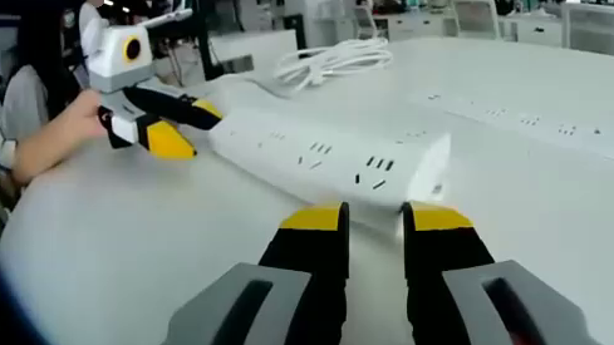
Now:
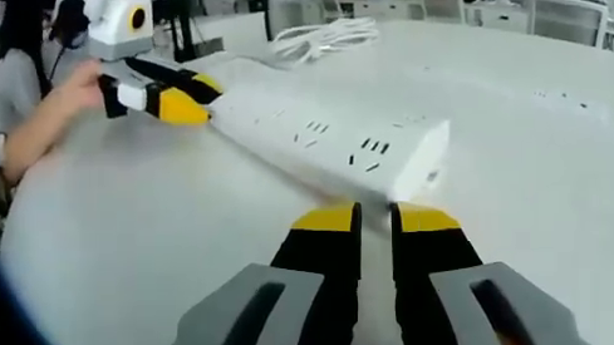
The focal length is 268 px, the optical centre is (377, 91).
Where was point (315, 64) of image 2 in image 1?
[317, 89]
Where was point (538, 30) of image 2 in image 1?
[573, 42]
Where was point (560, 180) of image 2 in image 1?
[564, 273]
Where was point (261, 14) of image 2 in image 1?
[293, 31]
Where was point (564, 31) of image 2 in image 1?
[600, 42]
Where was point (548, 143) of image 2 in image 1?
[561, 210]
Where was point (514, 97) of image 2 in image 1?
[530, 135]
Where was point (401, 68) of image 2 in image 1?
[403, 96]
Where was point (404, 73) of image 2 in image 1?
[405, 103]
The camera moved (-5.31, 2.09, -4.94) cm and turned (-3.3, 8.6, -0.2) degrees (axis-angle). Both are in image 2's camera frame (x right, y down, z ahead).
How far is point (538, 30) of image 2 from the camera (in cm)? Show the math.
In image 1: (573, 42)
Lens distortion: too large to triangulate
Depth ≈ 118.0 cm
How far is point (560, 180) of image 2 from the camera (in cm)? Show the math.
In image 1: (564, 273)
Lens distortion: too large to triangulate
Depth ≈ 14.9 cm
